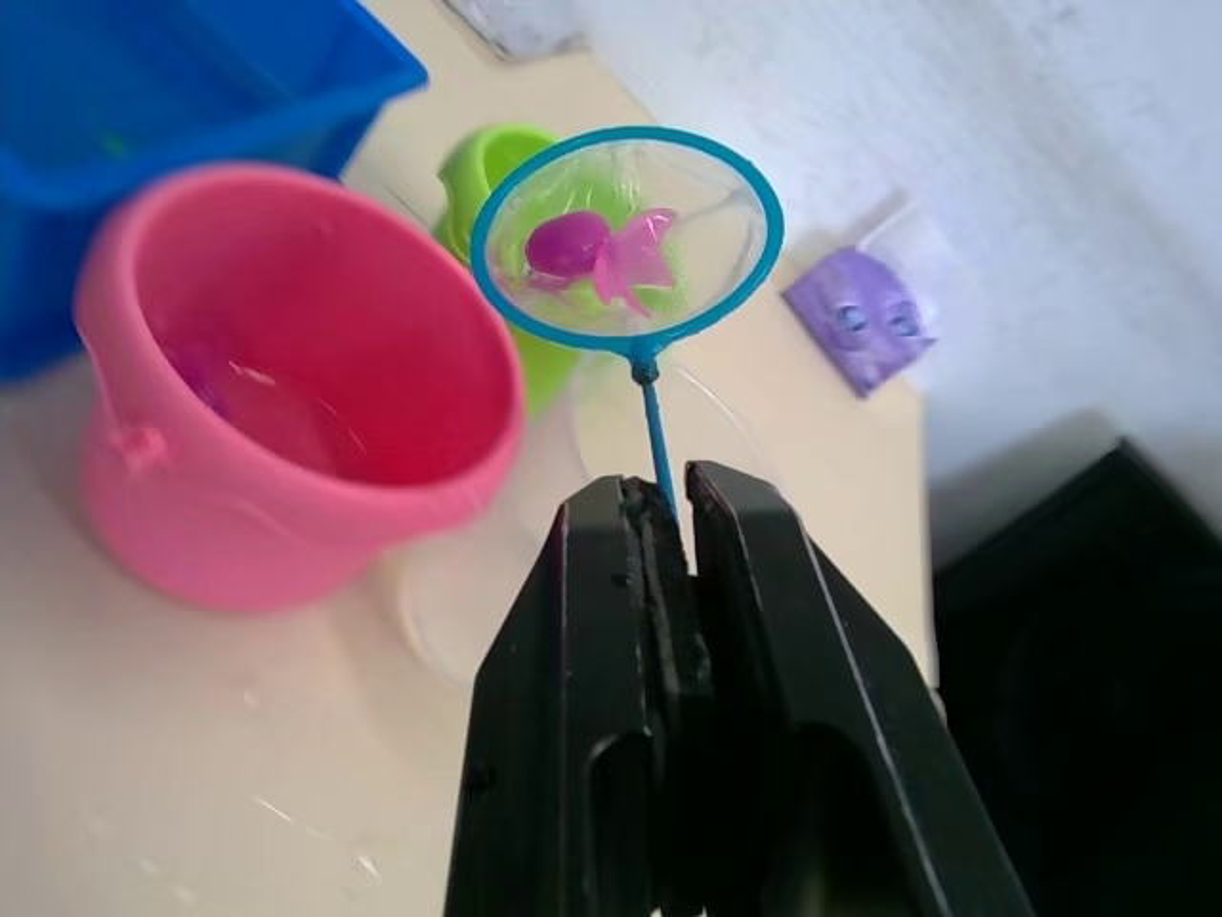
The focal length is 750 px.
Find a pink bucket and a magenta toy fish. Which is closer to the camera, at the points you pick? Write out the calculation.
Pink bucket: pixel (308, 371), depth ≈ 26.5 cm
Magenta toy fish: pixel (575, 247), depth ≈ 19.3 cm
Compare the depths: 19.3 < 26.5
Closer to the camera: magenta toy fish
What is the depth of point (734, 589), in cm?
6.8
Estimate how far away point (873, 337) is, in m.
0.72
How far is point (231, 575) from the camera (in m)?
0.21
